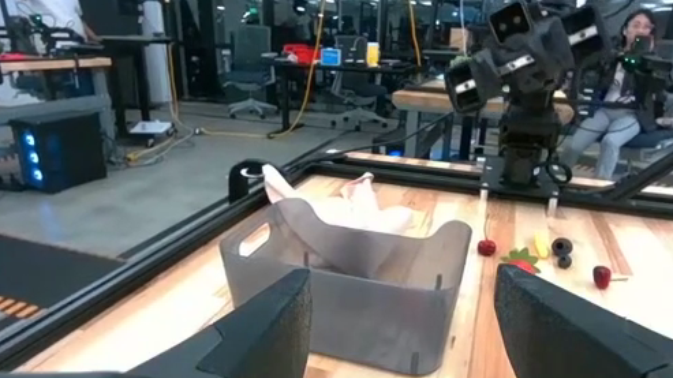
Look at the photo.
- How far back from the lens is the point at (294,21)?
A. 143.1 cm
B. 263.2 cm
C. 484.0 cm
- C.
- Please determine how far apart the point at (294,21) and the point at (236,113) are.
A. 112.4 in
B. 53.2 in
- B.
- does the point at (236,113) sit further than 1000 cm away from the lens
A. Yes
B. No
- B.
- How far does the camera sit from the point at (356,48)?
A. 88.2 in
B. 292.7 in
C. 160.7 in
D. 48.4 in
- C.
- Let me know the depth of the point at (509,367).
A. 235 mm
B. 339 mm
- B.
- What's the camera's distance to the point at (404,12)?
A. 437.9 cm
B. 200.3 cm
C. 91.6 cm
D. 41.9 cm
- A.
